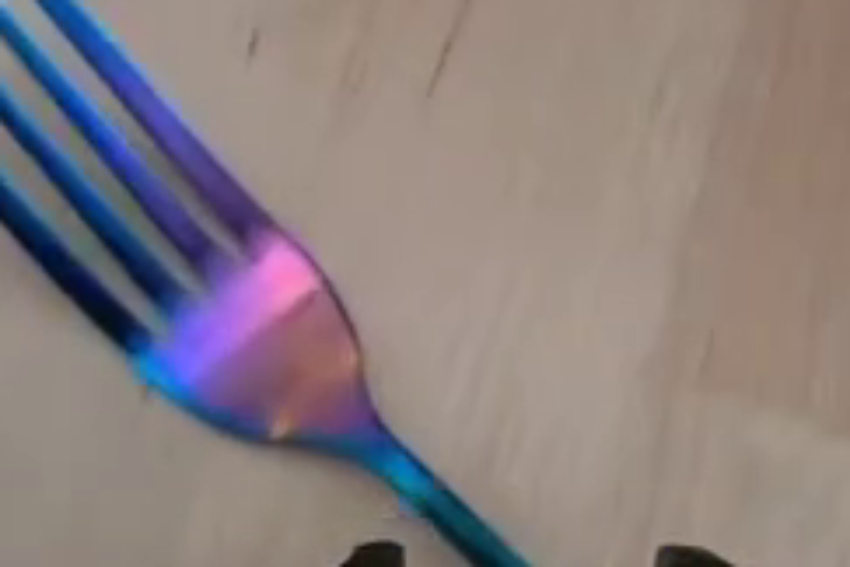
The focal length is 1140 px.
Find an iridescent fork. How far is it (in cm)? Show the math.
Position in the image: (250, 355)
Endpoints: (216, 424), (340, 312)
Apparent size = √((340 - 216)² + (424 - 312)²) = 167 px
Actual size ≈ 2.0 cm
Distance from the camera = focal length · actual size / apparent size = 1140 · 2.0 / 167 = 13.7 cm
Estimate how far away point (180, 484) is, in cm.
13.5
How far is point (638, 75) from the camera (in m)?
0.15
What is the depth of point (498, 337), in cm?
14.2
